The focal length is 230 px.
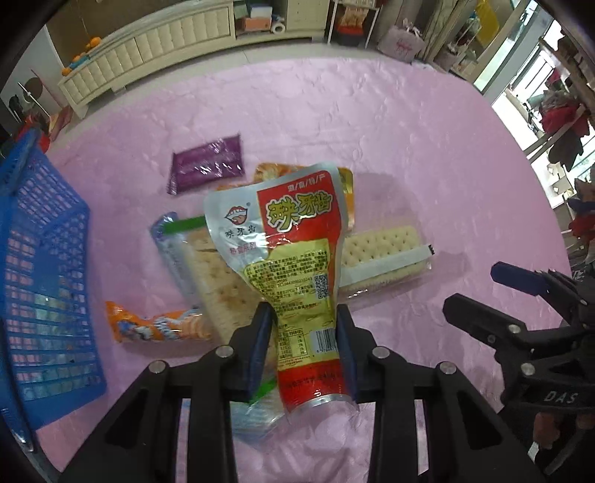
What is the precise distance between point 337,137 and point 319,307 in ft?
0.497

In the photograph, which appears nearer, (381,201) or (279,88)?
(381,201)

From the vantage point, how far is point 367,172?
177mm

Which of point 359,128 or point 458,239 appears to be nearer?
point 458,239

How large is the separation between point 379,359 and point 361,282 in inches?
2.98

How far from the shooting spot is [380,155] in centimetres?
18.5

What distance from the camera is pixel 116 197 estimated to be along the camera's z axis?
150mm

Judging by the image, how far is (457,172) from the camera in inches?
7.58

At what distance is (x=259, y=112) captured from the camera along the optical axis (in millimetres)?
189

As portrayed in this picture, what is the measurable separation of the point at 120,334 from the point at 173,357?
0.156 feet

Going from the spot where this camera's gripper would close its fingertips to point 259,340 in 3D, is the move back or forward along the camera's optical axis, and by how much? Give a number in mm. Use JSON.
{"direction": "back", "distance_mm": 39}

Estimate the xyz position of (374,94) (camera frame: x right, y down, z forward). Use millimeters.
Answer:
(87, -186, 217)

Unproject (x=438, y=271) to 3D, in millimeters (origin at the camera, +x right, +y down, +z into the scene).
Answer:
(108, 17, 157)

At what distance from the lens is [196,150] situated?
6.58 inches

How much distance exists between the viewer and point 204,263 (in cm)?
12.6

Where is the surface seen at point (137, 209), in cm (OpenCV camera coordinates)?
(-13.4, -3.3, 14.9)

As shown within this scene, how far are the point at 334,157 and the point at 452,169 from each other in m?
0.134

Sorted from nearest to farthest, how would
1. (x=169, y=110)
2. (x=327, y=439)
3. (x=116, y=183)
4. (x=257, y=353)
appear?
1. (x=257, y=353)
2. (x=327, y=439)
3. (x=116, y=183)
4. (x=169, y=110)

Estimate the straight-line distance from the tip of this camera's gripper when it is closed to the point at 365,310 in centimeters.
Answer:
4.5

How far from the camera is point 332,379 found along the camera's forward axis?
0.323ft

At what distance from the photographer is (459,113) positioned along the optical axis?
0.236 metres

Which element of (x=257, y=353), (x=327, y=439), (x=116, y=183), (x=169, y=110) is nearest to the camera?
(x=257, y=353)

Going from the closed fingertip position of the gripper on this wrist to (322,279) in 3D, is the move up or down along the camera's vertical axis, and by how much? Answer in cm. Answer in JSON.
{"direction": "up", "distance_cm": 1.9}

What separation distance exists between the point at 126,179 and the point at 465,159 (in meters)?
0.358

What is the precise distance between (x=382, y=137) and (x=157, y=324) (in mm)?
246

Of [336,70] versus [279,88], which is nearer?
[279,88]

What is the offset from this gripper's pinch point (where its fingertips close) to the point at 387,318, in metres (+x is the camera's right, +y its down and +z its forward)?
(0.059, 0.012, 0.012)
